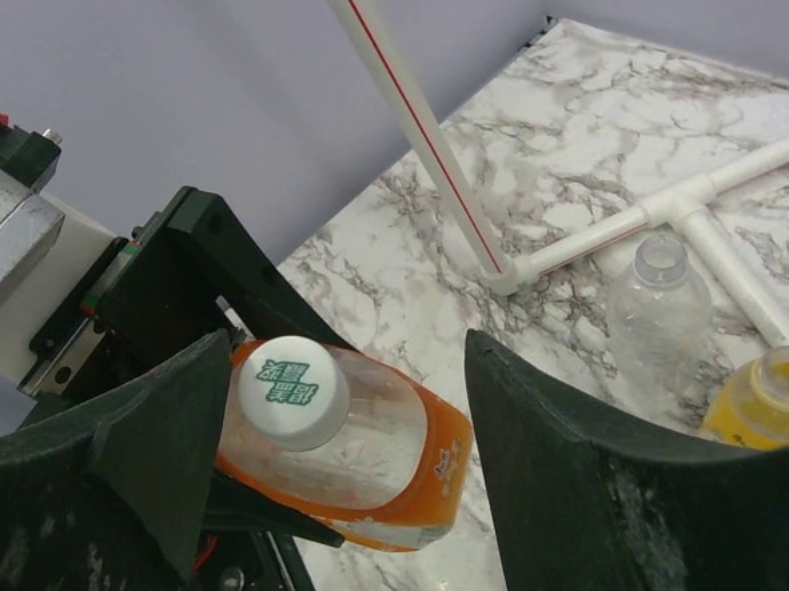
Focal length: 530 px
Question: Suppose the slender yellow bottle seen at (749, 414) stays put and the pale translucent bottle cap seen at (291, 390) is blown toward it. Would the pale translucent bottle cap seen at (291, 390) drift to the right in the photo?
Answer: yes

Question: Suppose the orange bottle seen at (330, 431) stays put and the slender yellow bottle seen at (749, 414) is blown away from it. Would the slender yellow bottle seen at (749, 414) drift to the right in the photo?
Answer: yes

Question: To make the pale translucent bottle cap seen at (291, 390) as far from the camera as the slender yellow bottle seen at (749, 414), which way would the pale translucent bottle cap seen at (291, 390) need to move, toward the camera or away from the camera?
Answer: away from the camera

